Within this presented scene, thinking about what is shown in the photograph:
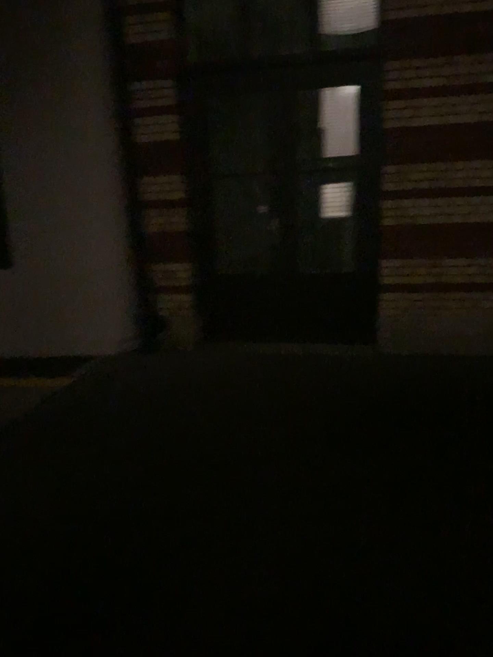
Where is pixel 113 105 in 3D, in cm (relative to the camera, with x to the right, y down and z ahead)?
(-114, -185, 471)

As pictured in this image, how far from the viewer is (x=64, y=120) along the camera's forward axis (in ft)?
15.5

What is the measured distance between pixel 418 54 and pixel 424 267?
5.45 ft

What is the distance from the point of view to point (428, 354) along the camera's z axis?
465 cm

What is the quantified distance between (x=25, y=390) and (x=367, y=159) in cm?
340

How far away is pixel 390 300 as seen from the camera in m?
4.72

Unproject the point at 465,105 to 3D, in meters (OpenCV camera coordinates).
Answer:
(1.69, -1.66, 4.22)

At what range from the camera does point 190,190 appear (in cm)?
497

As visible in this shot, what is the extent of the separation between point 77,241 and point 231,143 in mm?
1640

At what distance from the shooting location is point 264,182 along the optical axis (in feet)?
16.3

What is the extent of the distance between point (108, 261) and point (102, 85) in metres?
1.51

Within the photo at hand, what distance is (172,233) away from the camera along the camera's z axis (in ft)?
16.4

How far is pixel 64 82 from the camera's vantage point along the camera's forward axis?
465 centimetres

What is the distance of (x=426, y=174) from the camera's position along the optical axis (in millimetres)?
4422

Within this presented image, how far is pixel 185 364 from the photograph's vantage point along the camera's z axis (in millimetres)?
4703

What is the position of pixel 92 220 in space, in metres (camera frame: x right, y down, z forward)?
(-1.37, -0.90, 4.92)
